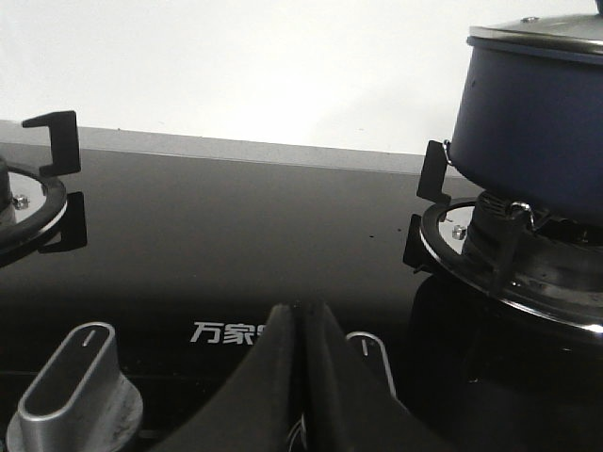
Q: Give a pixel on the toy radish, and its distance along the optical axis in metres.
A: Not in the image.
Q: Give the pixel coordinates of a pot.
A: (x=537, y=126)
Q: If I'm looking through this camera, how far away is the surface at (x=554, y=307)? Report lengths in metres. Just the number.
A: 0.273
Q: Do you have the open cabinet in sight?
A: No.
